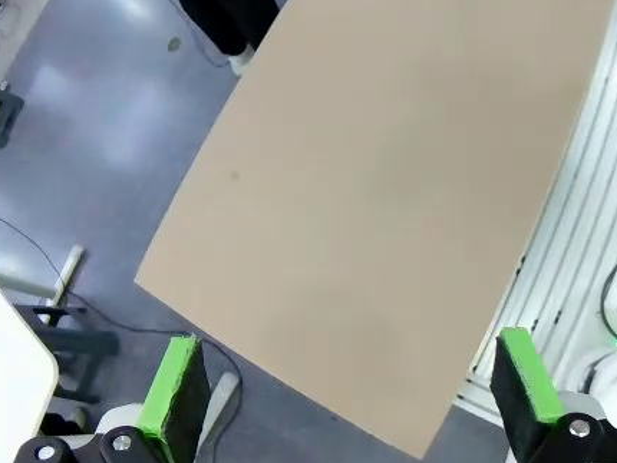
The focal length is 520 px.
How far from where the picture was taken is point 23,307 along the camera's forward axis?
1792 mm

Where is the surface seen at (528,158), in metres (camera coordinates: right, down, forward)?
(0.321, -0.105, 0.709)

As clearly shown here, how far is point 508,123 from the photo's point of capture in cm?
73.5

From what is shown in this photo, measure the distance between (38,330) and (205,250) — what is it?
3.888ft

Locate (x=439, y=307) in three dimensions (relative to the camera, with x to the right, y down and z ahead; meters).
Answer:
(0.183, 0.108, 0.710)

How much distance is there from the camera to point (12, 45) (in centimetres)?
316.7

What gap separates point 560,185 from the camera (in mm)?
809

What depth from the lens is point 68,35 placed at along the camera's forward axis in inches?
112.05

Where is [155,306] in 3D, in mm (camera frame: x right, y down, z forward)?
(-610, 299, 2009)

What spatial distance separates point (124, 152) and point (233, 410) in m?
1.28

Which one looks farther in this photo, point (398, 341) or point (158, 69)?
point (158, 69)

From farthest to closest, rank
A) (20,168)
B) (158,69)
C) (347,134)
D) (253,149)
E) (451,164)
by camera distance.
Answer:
(20,168) > (158,69) > (253,149) > (347,134) > (451,164)

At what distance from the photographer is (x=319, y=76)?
2.922ft

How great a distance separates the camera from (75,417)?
6.662 ft

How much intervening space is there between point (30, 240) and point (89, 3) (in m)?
1.51

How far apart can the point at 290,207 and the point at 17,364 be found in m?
0.74

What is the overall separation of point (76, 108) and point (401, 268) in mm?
2398

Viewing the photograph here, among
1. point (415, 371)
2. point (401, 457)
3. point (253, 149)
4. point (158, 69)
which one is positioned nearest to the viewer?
point (415, 371)

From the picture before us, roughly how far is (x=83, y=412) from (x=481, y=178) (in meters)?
1.98

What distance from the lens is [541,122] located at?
0.71m

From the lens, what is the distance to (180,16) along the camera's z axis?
7.974ft

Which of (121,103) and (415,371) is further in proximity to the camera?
(121,103)

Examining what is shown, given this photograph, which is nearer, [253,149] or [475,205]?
[475,205]
